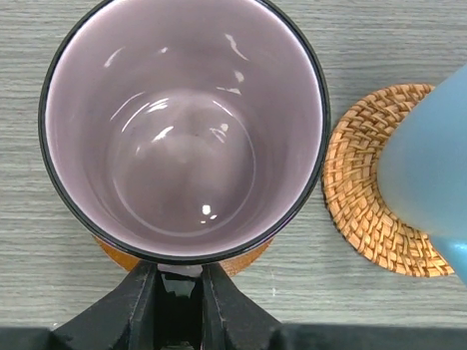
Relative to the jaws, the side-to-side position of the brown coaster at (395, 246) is 11.5 centimeters to the right.
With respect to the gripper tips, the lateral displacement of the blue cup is 10.0 centimeters to the right.
